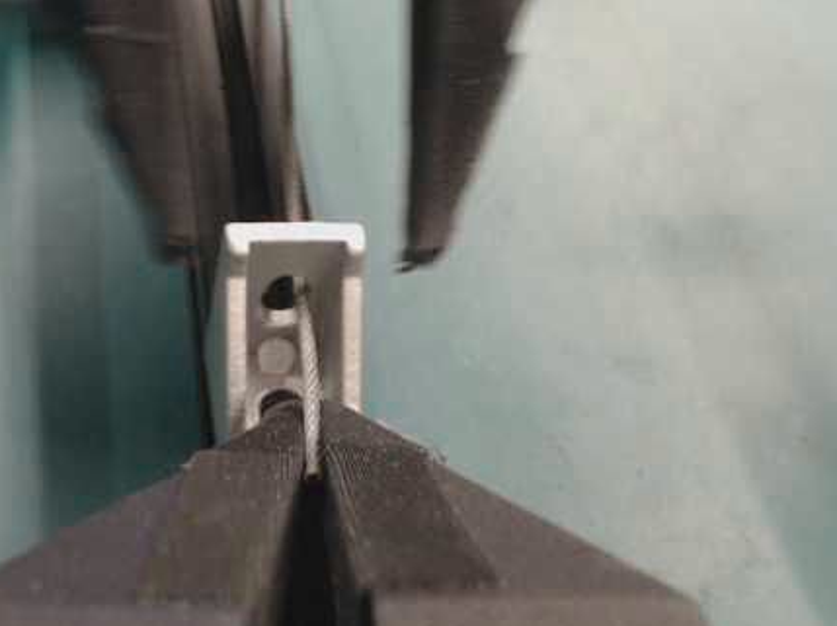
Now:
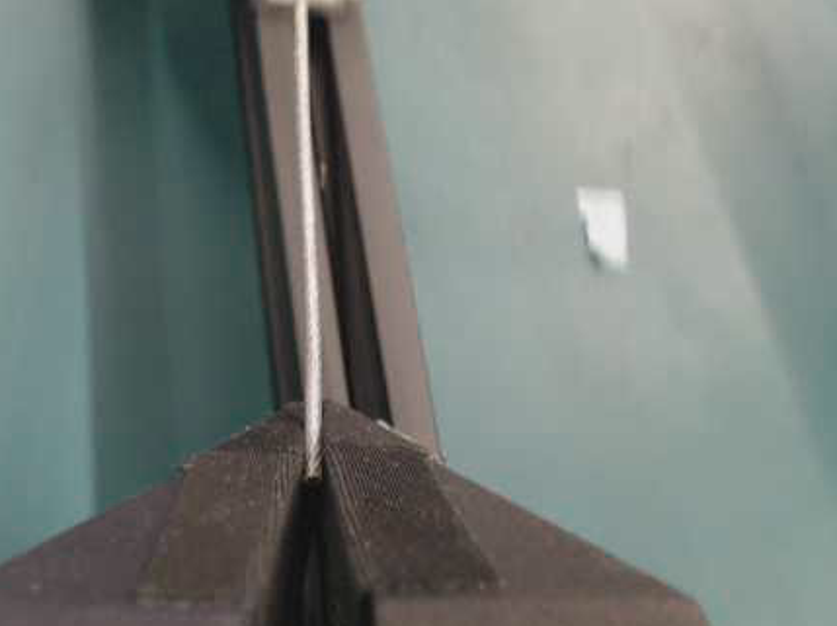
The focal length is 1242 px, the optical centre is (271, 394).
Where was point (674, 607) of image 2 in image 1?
on the gripper
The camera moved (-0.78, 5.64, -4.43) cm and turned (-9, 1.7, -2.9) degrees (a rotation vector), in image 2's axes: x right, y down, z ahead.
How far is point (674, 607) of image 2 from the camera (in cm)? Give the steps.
Same point in image 1: it moves with the camera, so can't triangulate
Estimated depth ≈ 6.8 cm
